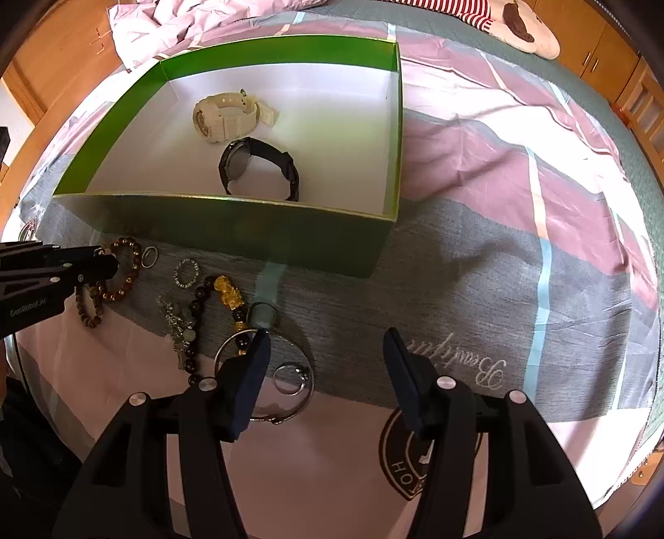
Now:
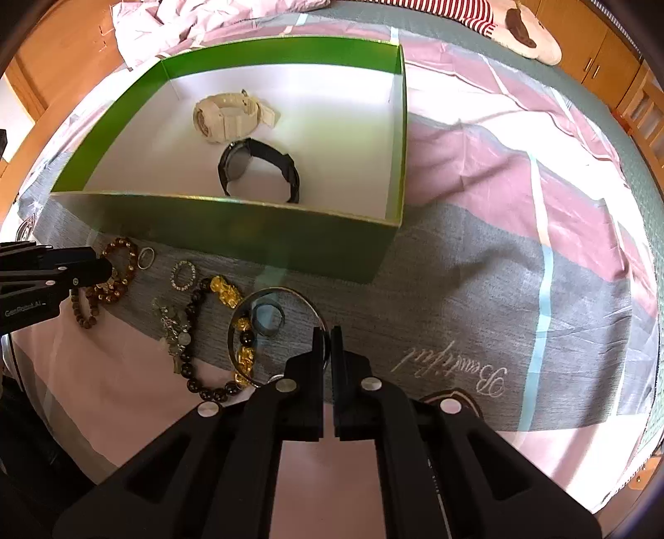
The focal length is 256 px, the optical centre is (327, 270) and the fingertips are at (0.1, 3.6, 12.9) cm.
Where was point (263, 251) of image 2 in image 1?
[264, 248]
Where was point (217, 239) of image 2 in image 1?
[219, 237]
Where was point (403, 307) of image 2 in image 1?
[402, 301]
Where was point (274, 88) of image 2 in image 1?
[273, 88]
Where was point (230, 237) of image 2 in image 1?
[232, 235]
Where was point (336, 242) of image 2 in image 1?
[333, 235]
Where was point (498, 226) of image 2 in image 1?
[496, 220]
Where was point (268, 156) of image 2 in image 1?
[267, 154]
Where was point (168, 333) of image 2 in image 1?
[173, 330]
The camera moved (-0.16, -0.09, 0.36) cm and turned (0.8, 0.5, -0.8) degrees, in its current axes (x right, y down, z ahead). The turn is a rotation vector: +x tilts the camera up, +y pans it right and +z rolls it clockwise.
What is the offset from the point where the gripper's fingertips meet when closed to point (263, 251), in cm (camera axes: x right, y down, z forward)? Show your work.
Same point in image 1: (264, 248)
Lens distortion: small
Without the rotation = (264, 248) rotated by (-0.8, -0.5, 0.8) degrees = (262, 251)
Shift in x = 262 − 263 = -1 px, too small to triangulate
Depth ≈ 13.8 cm
Right of the camera = (x − centre x) × depth ÷ focal length = (263 − 327) × 13.8 ÷ 256 = -3.5 cm
Down from the camera = (y − centre y) × depth ÷ focal length = (251 − 270) × 13.8 ÷ 256 = -1.0 cm
From the fingertips = (right, down, depth) − fingertips = (-3.5, -1.0, 13.8) − (0.1, 3.6, 12.9) = (-3.6, -4.6, 0.9) cm
If I closed now, would that point be between the fingertips? no
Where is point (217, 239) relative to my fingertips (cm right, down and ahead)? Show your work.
Same point in image 1: (219, 237)
Lens distortion: small
Without the rotation = (219, 237) rotated by (-0.8, -0.5, 0.8) degrees = (217, 239)
Shift in x = 217 − 217 = 0 px, too small to triangulate
Depth ≈ 13.3 cm
Right of the camera ≈ -6.1 cm
Down from the camera ≈ -1.7 cm
From the fingertips = (right, down, depth) − fingertips = (-6.1, -1.7, 13.3) − (0.1, 3.6, 12.9) = (-6.2, -5.3, 0.4) cm
If I closed now, would that point be between the fingertips? no
